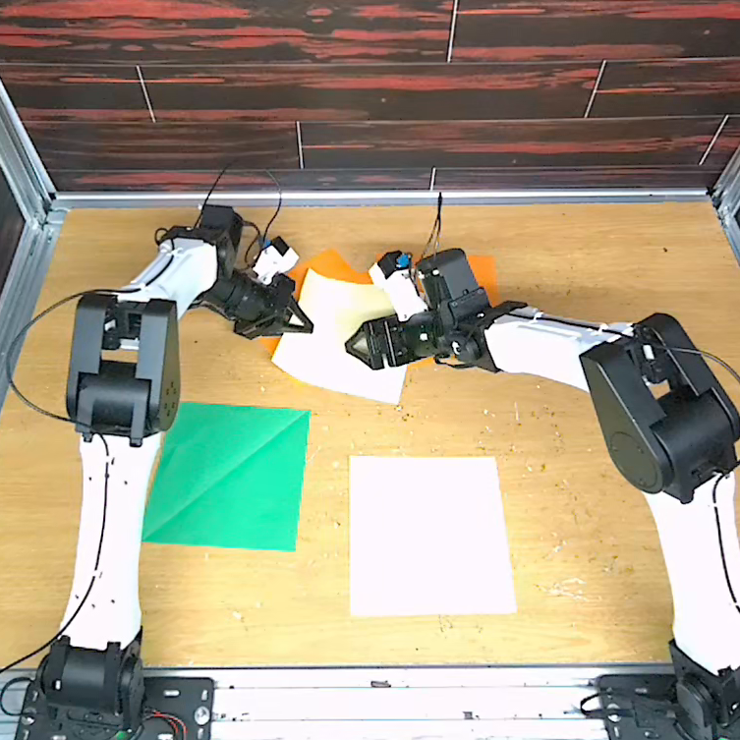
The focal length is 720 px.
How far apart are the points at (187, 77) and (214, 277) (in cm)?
37.3
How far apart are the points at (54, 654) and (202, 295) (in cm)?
38.5
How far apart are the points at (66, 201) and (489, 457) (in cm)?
83.9
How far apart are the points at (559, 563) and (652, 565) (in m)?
0.108
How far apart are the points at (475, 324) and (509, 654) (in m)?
0.368
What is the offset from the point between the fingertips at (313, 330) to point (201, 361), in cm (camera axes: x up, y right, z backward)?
-4.2, -16.1, 2.1
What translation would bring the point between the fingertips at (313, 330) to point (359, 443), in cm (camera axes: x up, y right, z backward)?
-14.1, 6.5, 10.6
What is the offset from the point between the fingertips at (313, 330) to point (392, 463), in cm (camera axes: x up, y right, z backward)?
-16.3, 10.8, 12.2
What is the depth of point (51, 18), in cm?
97.4
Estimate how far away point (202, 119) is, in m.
1.125
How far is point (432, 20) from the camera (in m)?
0.986
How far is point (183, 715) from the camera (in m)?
0.749
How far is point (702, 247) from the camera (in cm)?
117.6
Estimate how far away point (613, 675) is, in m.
0.771
